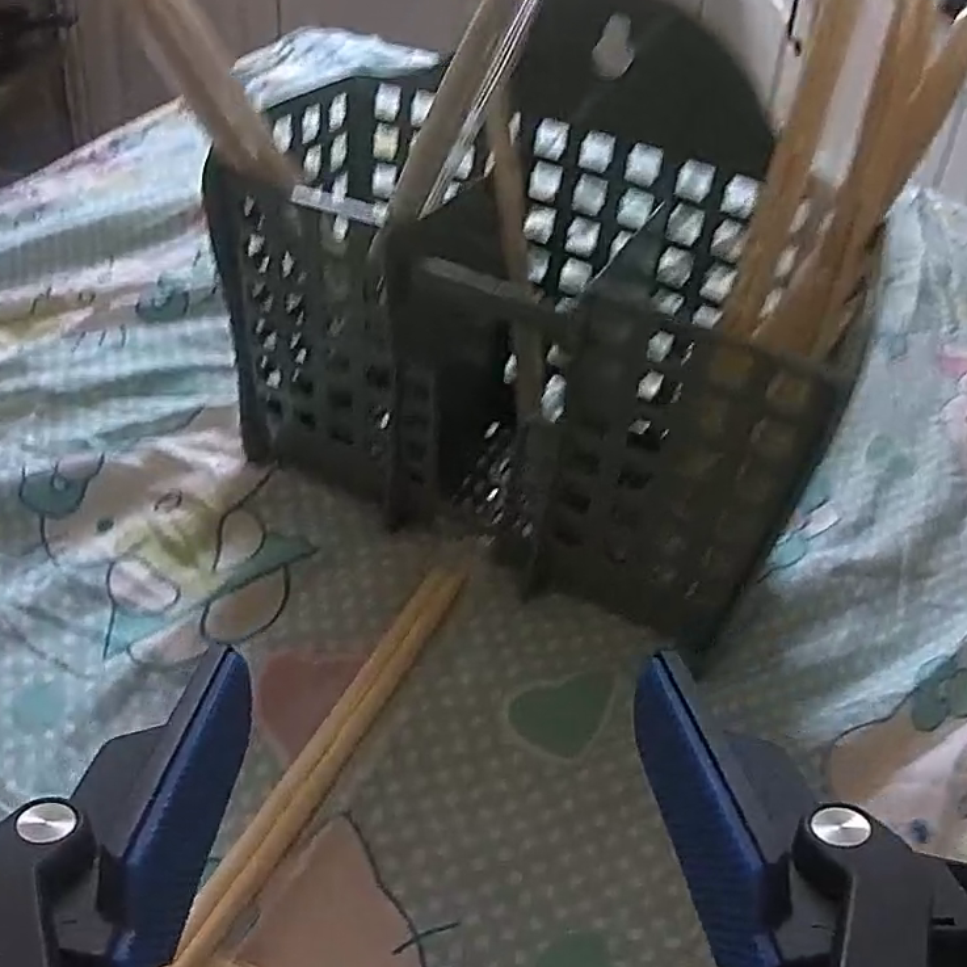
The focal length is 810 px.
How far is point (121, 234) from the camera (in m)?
0.388
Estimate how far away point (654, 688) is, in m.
0.109
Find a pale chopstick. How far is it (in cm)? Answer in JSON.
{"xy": [301, 793], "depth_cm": 18.8}
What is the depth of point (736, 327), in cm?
20.8
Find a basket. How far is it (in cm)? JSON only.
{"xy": [664, 466], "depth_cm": 19.5}
